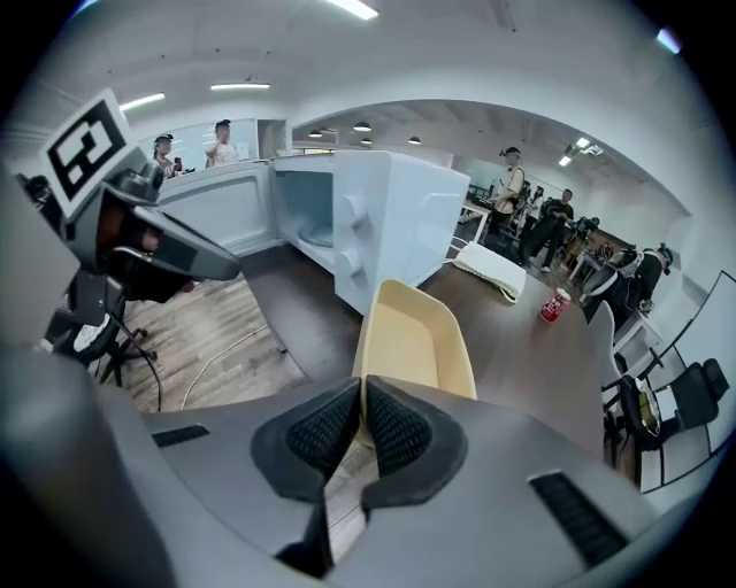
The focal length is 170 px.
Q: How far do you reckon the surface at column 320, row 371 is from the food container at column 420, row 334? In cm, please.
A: That's roughly 14.8 cm.
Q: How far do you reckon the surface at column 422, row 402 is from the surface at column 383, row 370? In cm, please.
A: That's roughly 8.2 cm.
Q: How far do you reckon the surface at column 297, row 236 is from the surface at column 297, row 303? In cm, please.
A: That's roughly 23.0 cm.
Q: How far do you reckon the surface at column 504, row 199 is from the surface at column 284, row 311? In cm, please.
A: That's roughly 288.3 cm.
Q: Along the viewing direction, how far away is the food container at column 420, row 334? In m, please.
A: Around 0.194 m.
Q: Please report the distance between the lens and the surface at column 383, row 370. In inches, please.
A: It's roughly 5.9 in from the lens.
